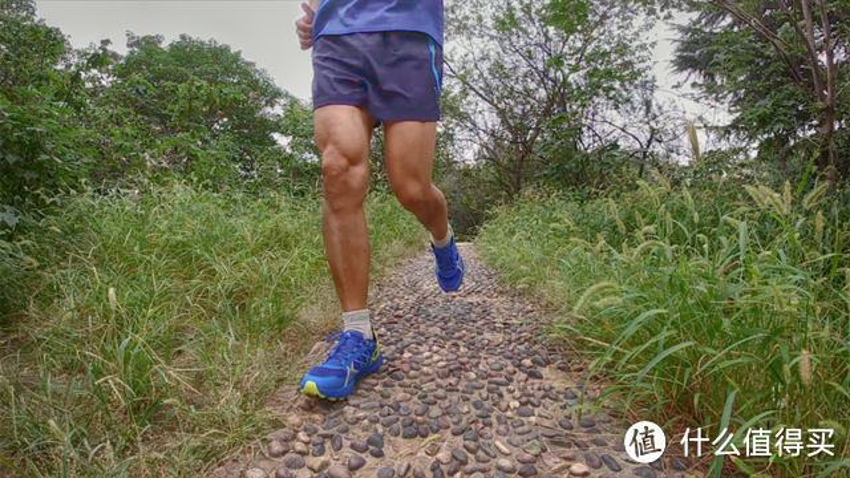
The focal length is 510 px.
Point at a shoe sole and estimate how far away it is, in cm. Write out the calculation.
Position in the image: (341, 392)
Opposite edges: (306, 395), (383, 361)
Apparent size = sqrt((383 - 306)^2 + (395 - 361)^2) = 84 px
True size: about 22.3 cm
Distance = focal length * true size / apparent size = 510 * 22.3 / 84 = 135.4 cm
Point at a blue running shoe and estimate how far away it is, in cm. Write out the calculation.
Position in the image: (343, 367)
Opposite edges: (308, 395), (376, 337)
Apparent size = sqrt((376 - 308)^2 + (395 - 337)^2) = 89 px
True size: about 24.9 cm
Distance = focal length * true size / apparent size = 510 * 24.9 / 89 = 142.7 cm
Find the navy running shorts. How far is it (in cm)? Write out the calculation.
Position in the image: (380, 75)
Opposite edges: (314, 65), (441, 82)
Apparent size = sqrt((441 - 314)^2 + (82 - 65)^2) = 128 px
True size: about 40.4 cm
Distance = focal length * true size / apparent size = 510 * 40.4 / 128 = 161.0 cm
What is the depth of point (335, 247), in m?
1.590
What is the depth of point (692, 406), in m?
1.278
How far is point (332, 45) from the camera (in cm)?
159.5
